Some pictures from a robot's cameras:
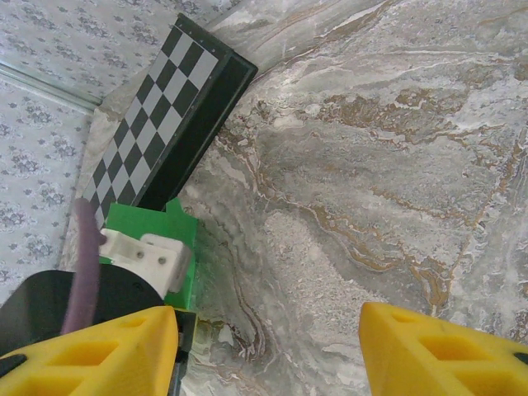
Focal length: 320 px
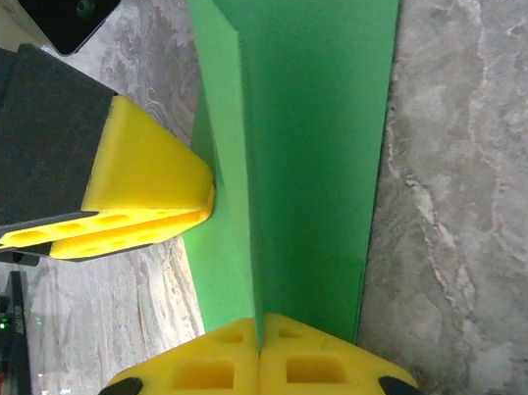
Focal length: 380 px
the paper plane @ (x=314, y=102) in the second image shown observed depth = 10.2 centimeters
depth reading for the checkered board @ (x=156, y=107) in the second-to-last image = 43.9 centimeters
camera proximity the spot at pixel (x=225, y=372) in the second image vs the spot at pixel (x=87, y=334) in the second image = the spot at pixel (x=225, y=372) in the second image
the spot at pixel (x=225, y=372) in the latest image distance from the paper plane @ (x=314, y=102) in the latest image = 6.9 centimeters
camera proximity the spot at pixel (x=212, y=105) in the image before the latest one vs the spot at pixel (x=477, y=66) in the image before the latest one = the spot at pixel (x=477, y=66) in the image before the latest one
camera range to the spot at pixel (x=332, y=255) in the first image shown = 26.0 centimeters
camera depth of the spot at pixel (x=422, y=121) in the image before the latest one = 23.6 centimeters
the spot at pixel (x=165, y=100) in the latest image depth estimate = 19.4 centimeters
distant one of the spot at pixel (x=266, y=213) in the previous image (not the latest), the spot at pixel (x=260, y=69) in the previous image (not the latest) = the spot at pixel (x=260, y=69) in the previous image (not the latest)
